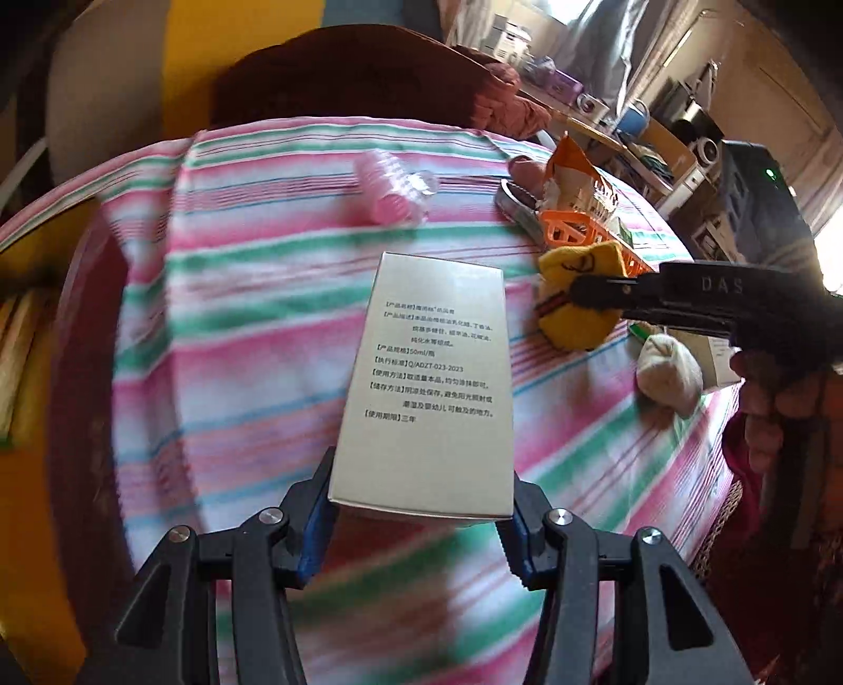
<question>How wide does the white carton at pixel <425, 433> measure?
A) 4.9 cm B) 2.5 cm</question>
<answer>A</answer>
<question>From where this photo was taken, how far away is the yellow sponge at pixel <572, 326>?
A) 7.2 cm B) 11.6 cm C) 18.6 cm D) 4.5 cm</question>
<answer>C</answer>
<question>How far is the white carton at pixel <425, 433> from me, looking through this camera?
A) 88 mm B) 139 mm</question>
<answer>A</answer>
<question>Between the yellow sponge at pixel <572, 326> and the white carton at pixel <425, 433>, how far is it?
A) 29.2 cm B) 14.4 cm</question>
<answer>B</answer>
